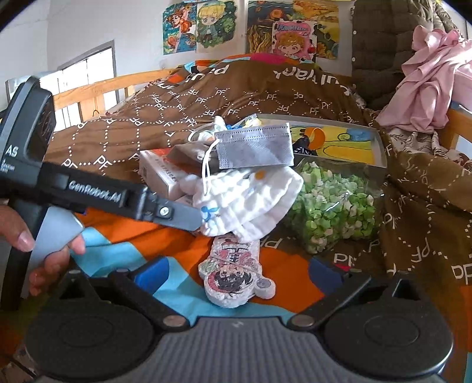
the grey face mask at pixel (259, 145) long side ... 9 centimetres.
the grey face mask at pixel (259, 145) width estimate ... 5 centimetres.
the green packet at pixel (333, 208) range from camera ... 23 centimetres.
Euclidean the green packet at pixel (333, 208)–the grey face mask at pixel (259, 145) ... 11 centimetres.
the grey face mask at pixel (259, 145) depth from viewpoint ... 24 centimetres.
